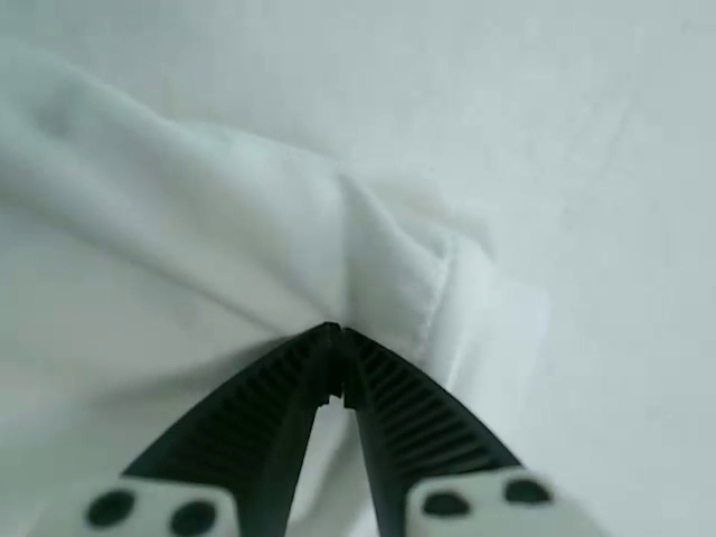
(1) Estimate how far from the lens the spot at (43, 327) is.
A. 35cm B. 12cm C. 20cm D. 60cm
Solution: B. 12cm
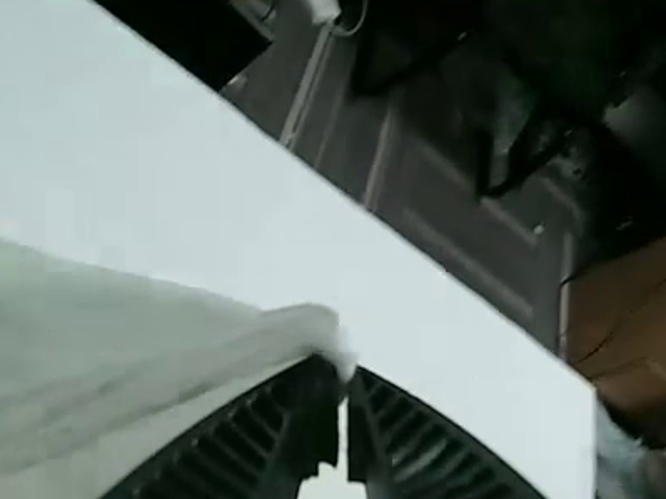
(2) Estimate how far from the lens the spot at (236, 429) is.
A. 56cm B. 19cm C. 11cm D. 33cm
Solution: C. 11cm
